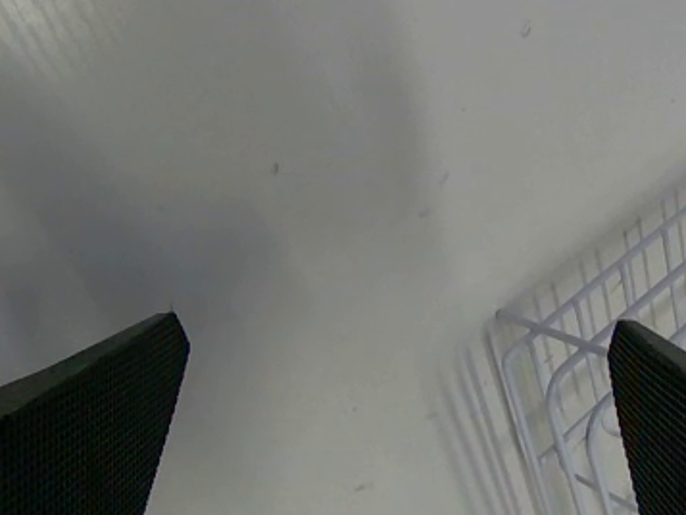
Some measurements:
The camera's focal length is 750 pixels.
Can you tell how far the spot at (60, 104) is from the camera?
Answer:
approx. 20.7 centimeters
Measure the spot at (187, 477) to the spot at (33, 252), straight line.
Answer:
approx. 9.5 centimeters
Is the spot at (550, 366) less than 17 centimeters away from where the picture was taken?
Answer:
no
